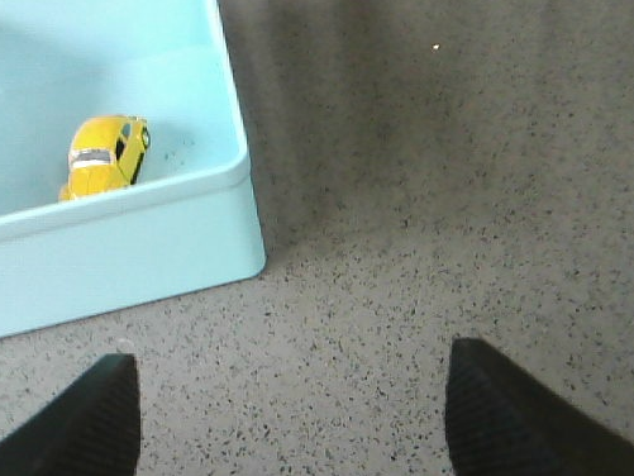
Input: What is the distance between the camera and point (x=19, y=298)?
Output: It's about 35.7 centimeters away.
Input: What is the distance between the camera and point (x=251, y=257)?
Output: It's about 37.4 centimeters away.
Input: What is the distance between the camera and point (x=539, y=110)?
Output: It's about 45.7 centimeters away.
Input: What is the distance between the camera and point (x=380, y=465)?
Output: It's about 30.6 centimeters away.
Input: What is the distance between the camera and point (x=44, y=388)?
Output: It's about 36.1 centimeters away.
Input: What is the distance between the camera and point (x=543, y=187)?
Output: It's about 40.9 centimeters away.
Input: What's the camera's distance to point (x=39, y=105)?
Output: Estimated at 55.5 centimeters.
